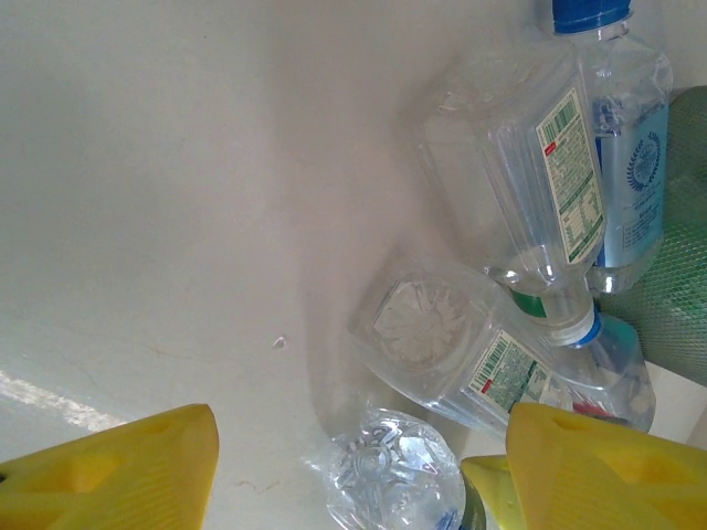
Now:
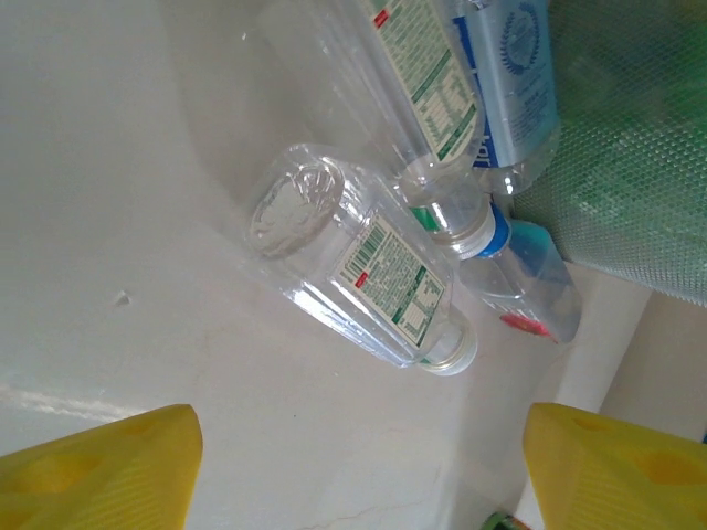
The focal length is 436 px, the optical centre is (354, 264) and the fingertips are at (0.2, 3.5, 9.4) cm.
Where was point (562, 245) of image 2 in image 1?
[646, 344]
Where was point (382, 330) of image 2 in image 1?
[499, 421]
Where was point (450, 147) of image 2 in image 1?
[579, 251]
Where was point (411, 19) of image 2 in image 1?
[571, 148]
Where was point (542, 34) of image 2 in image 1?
[661, 158]
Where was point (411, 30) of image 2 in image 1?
[569, 156]
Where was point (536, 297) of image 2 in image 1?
[618, 392]
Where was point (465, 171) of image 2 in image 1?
[584, 271]
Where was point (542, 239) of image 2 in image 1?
[630, 336]
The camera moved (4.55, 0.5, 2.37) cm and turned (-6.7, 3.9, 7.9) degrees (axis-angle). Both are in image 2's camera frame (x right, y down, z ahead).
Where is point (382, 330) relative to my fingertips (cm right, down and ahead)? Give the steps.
In image 1: (499, 421)
Lens distortion: small
Without the rotation = (499, 421) rotated by (6.7, -3.9, -7.9) degrees = (478, 345)
Disparity in x = 478 - 382 = 96 px
Pixels from centre = 478 - 354 = 124 px
Depth = (focal length · move right - pixels from centre · move ahead) / disparity = (436 · 4.55 - 124 · 2.37) / 96 = (1983.8 - 293.88) / 96 = 1689.92 / 96 = 17.6 cm
Right of the camera = (x - centre x) · depth / focal length = (382 - 354) · 17.6 / 436 = 1.1 cm
Down from the camera = (y - centre y) · depth / focal length = (330 - 264) · 17.6 / 436 = 2.7 cm
From the fingertips = (right, down, depth) - fingertips = (1.1, 2.7, 17.6) - (0.2, 3.5, 9.4) = (0.9, -0.8, 8.2) cm
Between the fingers? no
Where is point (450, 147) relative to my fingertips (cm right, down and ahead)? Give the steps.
In image 1: (579, 251)
Lens distortion: small
Without the rotation = (579, 251) rotated by (6.7, -3.9, -7.9) degrees = (538, 173)
Disparity in x = 538 - 450 = 88 px
Pixels from centre = 538 - 354 = 184 px
Depth = (focal length · move right - pixels from centre · move ahead) / disparity = (436 · 4.55 - 184 · 2.37) / 88 = (1983.8 - 436.08) / 88 = 1547.72 / 88 = 17.6 cm
Right of the camera = (x - centre x) · depth / focal length = (450 - 354) · 17.6 / 436 = 3.9 cm
Down from the camera = (y - centre y) · depth / focal length = (147 - 264) · 17.6 / 436 = -4.7 cm
From the fingertips = (right, down, depth) - fingertips = (3.9, -4.7, 17.6) - (0.2, 3.5, 9.4) = (3.7, -8.2, 8.2) cm
Between the fingers? no
